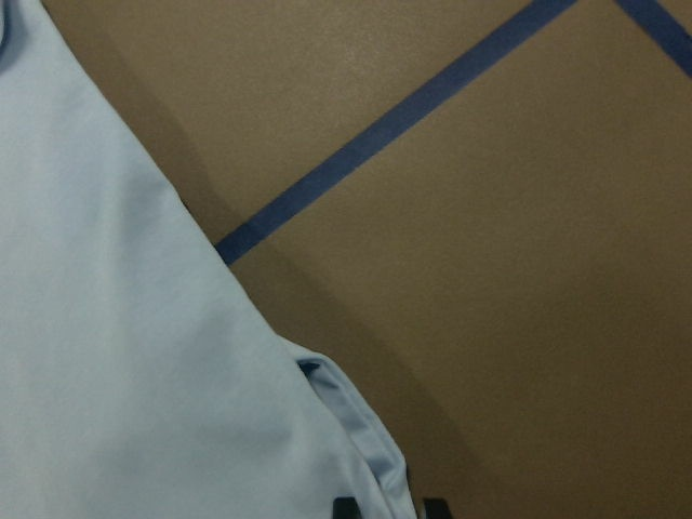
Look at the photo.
Estimate the camera's range to the point at (294, 231).
A) 0.185 m B) 0.266 m

A) 0.185 m

camera to the point at (456, 408) distance pls
A) 0.299 m B) 0.542 m C) 0.165 m D) 0.980 m

C) 0.165 m

How far is the point at (378, 36) located from the point at (456, 408)?
A) 0.138 m B) 0.097 m

A) 0.138 m

Need depth of the point at (378, 36) from the camera.
A) 0.273 m B) 0.393 m C) 0.190 m

C) 0.190 m

